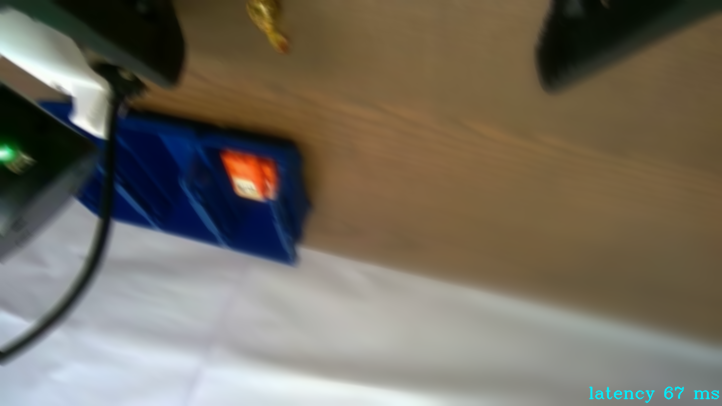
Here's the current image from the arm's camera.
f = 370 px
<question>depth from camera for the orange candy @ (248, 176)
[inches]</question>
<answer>Approx. 15.2 in</answer>
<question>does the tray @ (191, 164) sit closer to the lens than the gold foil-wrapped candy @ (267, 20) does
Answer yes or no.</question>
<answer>No</answer>
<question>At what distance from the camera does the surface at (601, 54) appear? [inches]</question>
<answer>Approx. 3.0 in</answer>
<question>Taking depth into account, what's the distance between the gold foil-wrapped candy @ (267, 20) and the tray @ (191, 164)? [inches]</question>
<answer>Approx. 7.0 in</answer>
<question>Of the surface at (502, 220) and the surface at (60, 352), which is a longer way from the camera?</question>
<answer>The surface at (60, 352)</answer>
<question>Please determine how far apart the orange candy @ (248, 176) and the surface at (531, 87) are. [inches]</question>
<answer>Approx. 11.0 in</answer>
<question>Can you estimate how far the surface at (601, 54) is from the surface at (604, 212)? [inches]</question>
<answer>Approx. 13.6 in</answer>
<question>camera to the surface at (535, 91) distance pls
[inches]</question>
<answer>Approx. 10.7 in</answer>
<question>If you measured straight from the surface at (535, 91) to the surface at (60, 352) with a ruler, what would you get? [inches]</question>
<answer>Approx. 26.6 in</answer>
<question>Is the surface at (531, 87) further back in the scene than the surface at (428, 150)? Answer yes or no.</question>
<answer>No</answer>
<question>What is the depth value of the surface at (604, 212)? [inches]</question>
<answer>Approx. 14.4 in</answer>
